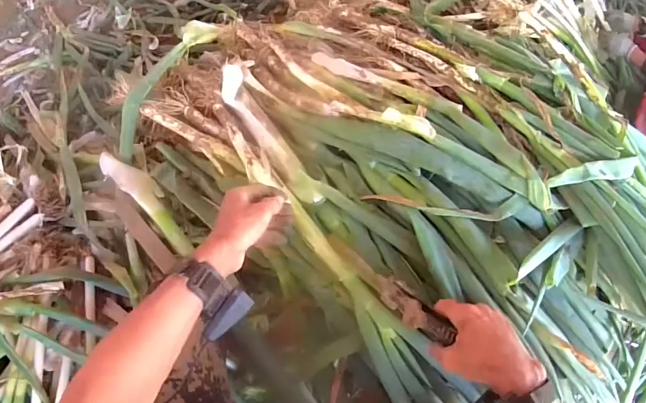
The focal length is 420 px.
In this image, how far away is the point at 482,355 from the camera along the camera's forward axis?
15.64 inches

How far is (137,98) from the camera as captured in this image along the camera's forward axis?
2.282 ft

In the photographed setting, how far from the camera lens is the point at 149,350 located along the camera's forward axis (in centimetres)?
34.2

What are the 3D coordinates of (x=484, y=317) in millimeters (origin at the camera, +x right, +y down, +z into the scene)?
(178, 123, 422)

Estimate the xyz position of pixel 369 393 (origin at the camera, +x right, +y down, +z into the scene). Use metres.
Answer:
(0.071, 0.277, 0.561)

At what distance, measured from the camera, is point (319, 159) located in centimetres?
62.7

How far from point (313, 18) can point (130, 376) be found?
26.75 inches

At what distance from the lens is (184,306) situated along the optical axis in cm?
39.5

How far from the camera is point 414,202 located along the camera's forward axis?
22.04 inches

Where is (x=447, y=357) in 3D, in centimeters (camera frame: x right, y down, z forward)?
(13.9, 16.9, 42.4)

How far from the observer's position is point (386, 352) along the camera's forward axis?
534 millimetres

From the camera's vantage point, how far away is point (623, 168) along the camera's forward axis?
1.709 ft

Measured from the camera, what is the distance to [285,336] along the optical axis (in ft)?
1.979
